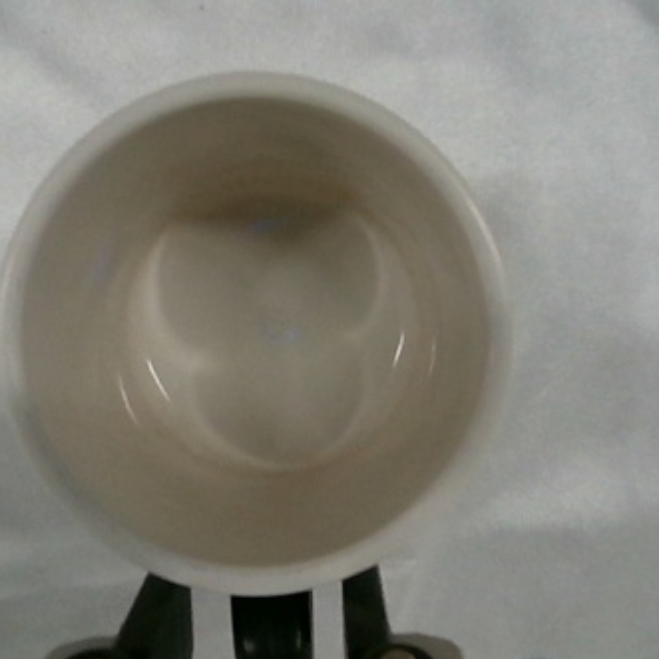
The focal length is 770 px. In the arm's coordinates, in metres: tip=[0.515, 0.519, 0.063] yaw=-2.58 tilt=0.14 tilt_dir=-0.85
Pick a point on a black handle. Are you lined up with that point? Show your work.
Black handle: at (269, 630)
Spot straight below the gripper: (264, 596)
Offset right in the image ~ 0.002 m
Offset up in the image ~ -0.004 m
Image right, in the arm's axes = (cos(yaw), sin(yaw)) = (cos(-2.58), sin(-2.58)) = (-0.846, -0.533)
Image up, in the arm's axes = (-sin(yaw), cos(yaw)) = (0.533, -0.846)
Move = offset right * image right + offset up * image up = 0.002 * (-0.846, -0.533) + (-0.004) * (0.533, -0.846) = (-0.004, 0.002) m
New position = tip + move = (0.515, 0.519) + (-0.004, 0.002) = (0.511, 0.521) m
Distance to move = sqrt((-0.004)**2 + 0.002**2) = 0.004 m
Lined up (within 0.02 m)? 0.004 < 0.02, so yes
